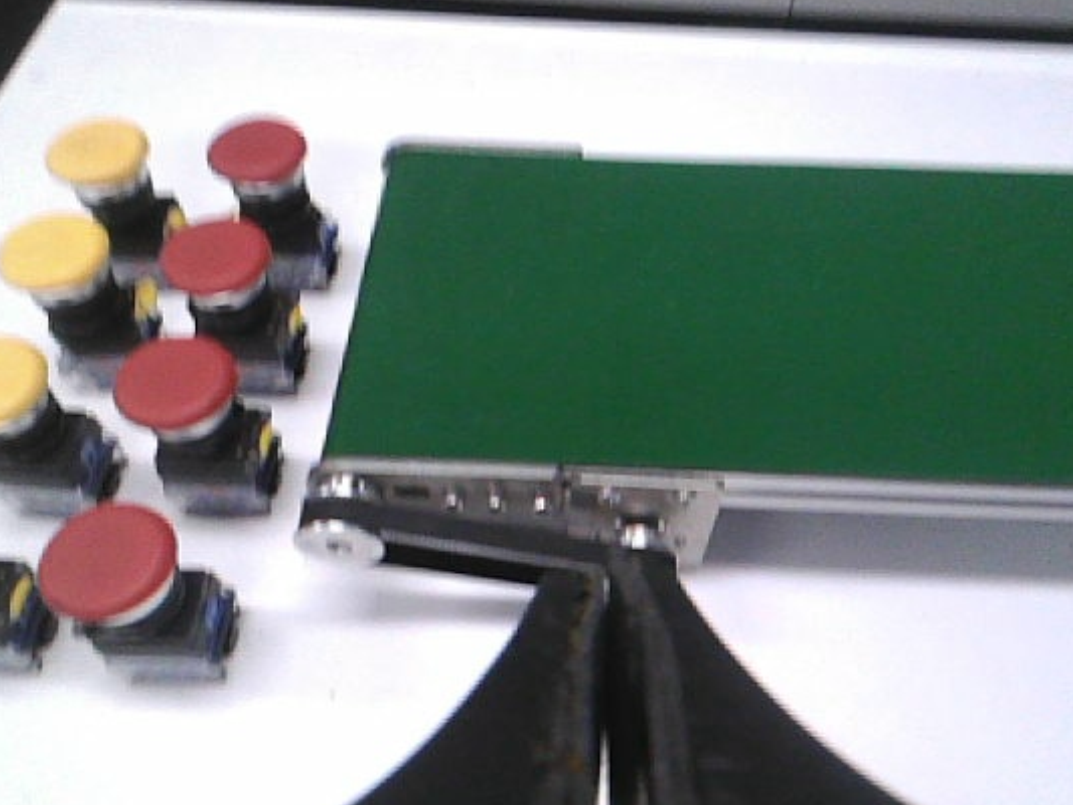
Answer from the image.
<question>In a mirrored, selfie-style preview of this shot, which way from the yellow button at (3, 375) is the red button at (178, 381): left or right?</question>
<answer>left</answer>
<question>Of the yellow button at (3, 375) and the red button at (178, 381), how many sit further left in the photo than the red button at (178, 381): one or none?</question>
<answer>one</answer>
